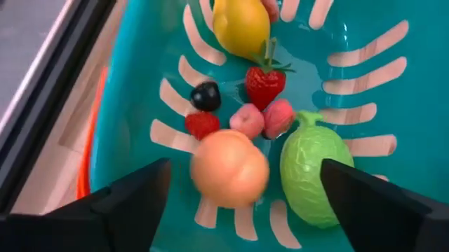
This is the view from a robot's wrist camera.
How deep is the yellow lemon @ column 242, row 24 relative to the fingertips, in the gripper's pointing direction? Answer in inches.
Approximately 3.5 in.
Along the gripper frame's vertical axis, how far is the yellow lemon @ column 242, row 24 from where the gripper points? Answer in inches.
Move the gripper 2.8 in up.
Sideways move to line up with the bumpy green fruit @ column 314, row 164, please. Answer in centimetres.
Should be 4.2 cm right.
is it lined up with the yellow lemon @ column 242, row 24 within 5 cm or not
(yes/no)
no
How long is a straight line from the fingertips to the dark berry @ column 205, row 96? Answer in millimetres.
Distance is 80 mm.
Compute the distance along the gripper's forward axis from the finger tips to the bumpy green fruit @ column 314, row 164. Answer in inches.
0.9 in ahead.
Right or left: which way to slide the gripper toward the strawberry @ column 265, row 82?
Right, as far as I can tell.
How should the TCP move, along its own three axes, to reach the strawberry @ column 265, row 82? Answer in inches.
Move 0.7 in right, 1.2 in up and 2.8 in forward.
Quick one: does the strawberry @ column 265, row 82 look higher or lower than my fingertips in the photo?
The strawberry @ column 265, row 82 is higher in the photo.
